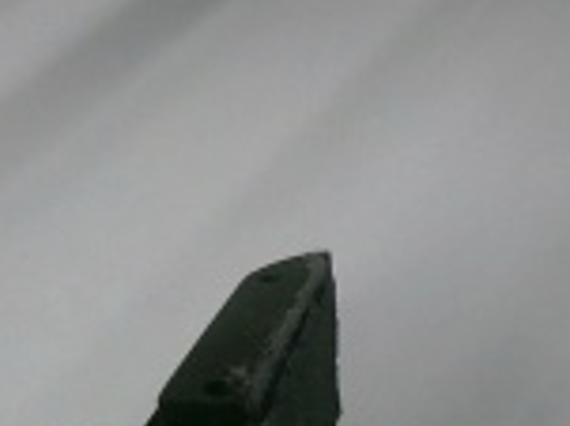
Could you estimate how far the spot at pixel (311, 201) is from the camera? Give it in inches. Roughly 7.4 inches.
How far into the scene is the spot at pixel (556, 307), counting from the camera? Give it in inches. Roughly 6.1 inches.
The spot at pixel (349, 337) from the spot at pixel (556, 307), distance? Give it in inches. Roughly 1.6 inches.
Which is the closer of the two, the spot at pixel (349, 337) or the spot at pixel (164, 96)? The spot at pixel (349, 337).
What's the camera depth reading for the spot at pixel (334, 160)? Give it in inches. Roughly 7.6 inches.
